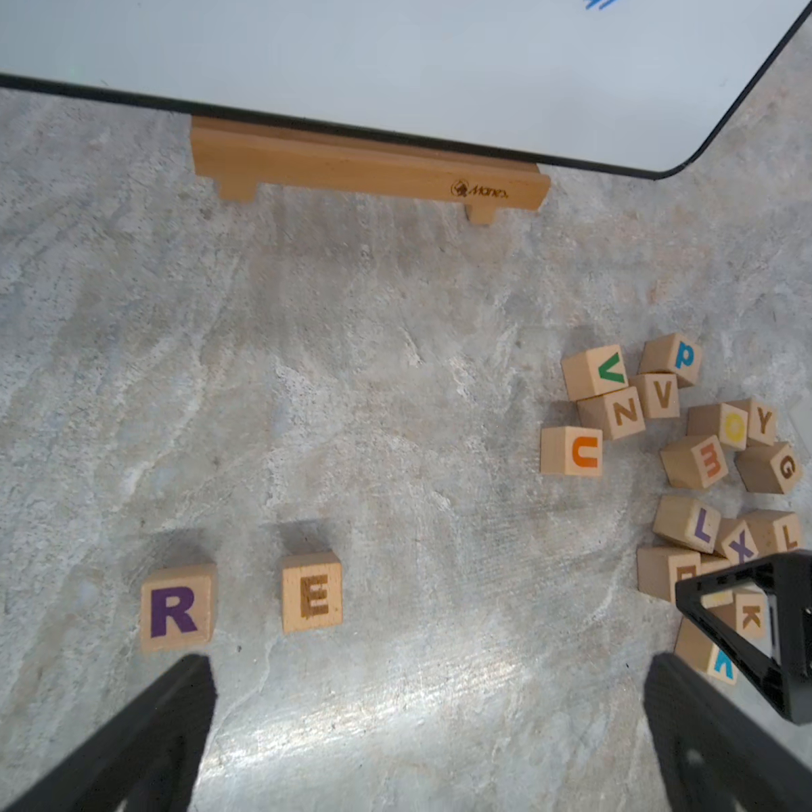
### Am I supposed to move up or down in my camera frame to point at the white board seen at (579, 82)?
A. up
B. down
A

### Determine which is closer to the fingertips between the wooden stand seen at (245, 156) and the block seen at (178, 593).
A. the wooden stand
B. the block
B

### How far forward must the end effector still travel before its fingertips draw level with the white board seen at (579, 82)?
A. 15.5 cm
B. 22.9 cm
B

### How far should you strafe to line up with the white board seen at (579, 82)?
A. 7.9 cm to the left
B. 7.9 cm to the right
B

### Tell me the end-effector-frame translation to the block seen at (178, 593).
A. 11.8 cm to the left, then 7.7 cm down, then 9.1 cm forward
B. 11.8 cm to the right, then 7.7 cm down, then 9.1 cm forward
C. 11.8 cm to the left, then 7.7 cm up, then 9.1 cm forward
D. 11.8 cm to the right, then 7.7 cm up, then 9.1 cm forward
A

